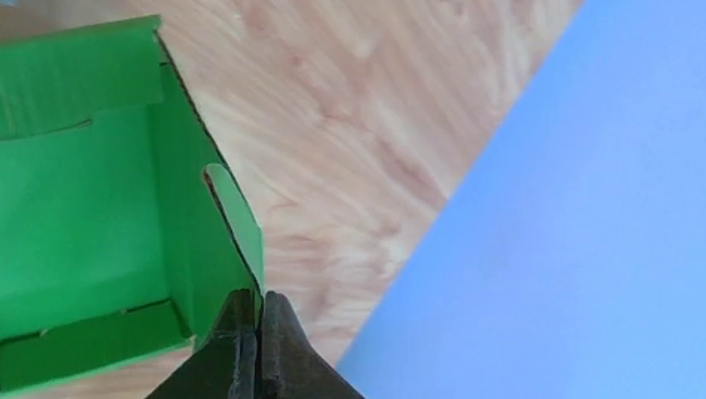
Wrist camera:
### From point (x=529, y=219), how far is point (x=285, y=237)? (in cm)
Roughly 39 cm in a straight line.

### What distance is point (x=285, y=237) from the camera at? (in cm)
I'd say 46 cm.

### What's the camera depth reading for point (x=648, y=185)? (in cm)
It's about 73 cm away.

### Let me know whether point (x=245, y=143) is farther from the camera than 80 cm.
Nope

